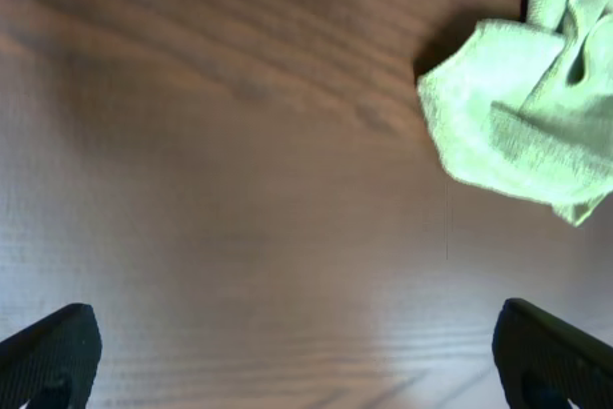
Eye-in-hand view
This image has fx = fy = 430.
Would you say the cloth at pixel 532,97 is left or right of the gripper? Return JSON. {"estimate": "right"}
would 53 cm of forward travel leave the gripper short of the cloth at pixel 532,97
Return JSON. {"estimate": false}
